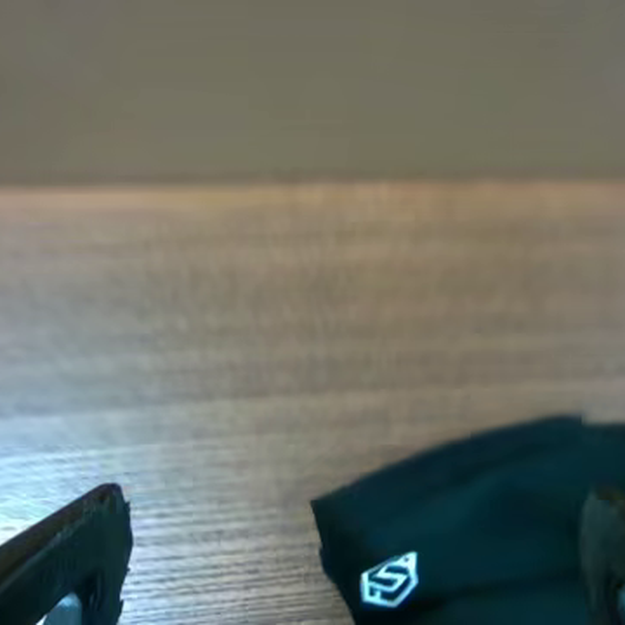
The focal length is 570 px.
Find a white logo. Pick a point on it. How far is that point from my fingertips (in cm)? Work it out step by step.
Where the fingertips would meet: at (355, 512), depth ≈ 9.5 cm
White logo: at (389, 582), depth ≈ 17.1 cm
Forward = object depth - fingertip depth = 17.1 - 9.5 = 7.6 cm
Right of the fingertips ≈ 1.0 cm
Down from the fingertips ≈ 4.8 cm
Distance = √(forward² + right² + down²) = √(7.6² + 1.0² + 4.8²) = 9.0 cm
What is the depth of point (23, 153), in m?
0.227
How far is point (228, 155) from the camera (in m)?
0.236
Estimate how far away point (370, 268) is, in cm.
23.2
